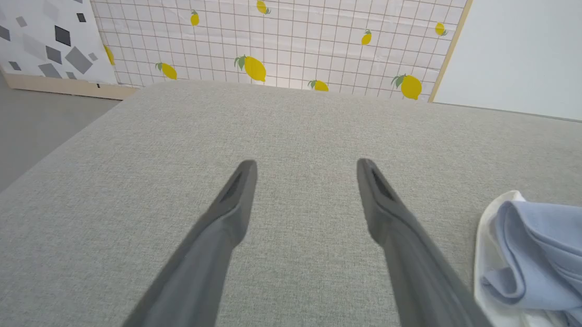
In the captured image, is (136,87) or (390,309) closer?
(390,309)

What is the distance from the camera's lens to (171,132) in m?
0.327

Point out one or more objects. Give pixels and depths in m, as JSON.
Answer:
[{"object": "white wall panel", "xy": [541, 38], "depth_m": 0.908}, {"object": "garment", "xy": [557, 252], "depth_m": 0.162}, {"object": "lemon-patterned panel", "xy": [279, 28], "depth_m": 0.848}]

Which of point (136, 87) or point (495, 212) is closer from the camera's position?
point (495, 212)

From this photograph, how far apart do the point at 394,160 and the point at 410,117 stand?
13.3 cm

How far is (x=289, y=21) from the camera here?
82.9cm

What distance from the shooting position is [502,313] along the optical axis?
0.178m

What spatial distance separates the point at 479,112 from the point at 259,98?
1.275 ft

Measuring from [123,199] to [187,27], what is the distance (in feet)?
2.749

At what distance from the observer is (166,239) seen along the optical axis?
0.214 m

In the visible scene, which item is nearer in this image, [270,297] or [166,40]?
[270,297]

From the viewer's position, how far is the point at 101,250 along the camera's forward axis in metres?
0.207

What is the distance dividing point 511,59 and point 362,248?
4.078 ft

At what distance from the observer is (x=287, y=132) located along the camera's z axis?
328 millimetres

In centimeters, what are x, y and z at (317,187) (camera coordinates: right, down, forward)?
(2.6, 2.4, 25.7)

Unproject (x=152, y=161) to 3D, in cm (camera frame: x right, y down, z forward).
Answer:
(-15.1, -0.3, 28.3)

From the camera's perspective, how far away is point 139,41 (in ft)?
3.027

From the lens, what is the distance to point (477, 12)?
0.874m
